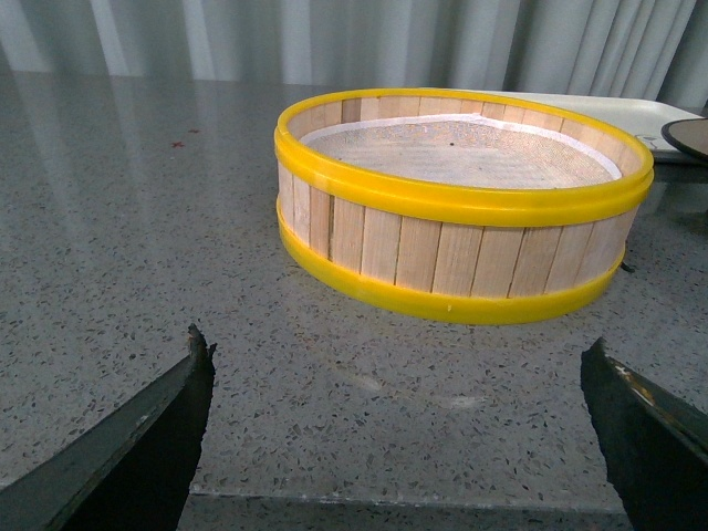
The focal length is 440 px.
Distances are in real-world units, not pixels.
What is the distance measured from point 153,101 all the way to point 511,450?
61.9 centimetres

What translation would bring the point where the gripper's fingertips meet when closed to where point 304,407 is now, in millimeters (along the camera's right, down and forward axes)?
(-27, 30, 64)

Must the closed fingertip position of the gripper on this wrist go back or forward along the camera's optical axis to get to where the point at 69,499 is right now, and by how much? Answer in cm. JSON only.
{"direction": "back", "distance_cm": 4.3}

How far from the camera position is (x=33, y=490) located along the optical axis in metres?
0.06

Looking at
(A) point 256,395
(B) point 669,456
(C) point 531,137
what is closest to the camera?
(B) point 669,456

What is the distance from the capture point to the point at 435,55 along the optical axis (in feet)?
2.36

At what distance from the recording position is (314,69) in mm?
718

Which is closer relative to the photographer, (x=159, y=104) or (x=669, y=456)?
(x=669, y=456)

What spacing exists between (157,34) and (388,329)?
0.72 metres

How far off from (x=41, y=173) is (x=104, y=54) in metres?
0.45

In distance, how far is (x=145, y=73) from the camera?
0.72m

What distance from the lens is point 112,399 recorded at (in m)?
0.17

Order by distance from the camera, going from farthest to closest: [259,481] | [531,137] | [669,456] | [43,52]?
[43,52], [531,137], [259,481], [669,456]

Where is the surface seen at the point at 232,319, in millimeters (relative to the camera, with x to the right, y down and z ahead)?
(-57, 22, 209)

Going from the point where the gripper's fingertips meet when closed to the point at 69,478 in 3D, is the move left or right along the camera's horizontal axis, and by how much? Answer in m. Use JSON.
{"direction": "left", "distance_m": 0.049}

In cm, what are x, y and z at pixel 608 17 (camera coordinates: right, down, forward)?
(38.0, -37.9, 65.1)

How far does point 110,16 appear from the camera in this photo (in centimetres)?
65.7

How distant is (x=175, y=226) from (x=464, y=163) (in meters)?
0.21

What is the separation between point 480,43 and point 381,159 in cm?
48.8

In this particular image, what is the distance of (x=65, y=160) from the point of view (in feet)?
1.24

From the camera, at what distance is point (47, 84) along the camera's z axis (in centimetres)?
66.0

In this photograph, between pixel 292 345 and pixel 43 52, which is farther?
pixel 43 52

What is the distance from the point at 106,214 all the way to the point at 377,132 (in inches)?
8.33

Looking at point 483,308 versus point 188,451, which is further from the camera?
point 483,308

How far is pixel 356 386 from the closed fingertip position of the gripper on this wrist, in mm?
79

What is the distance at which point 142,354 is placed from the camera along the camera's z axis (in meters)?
0.19

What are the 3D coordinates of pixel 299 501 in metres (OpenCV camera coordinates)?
(-0.017, 0.072, 0.137)
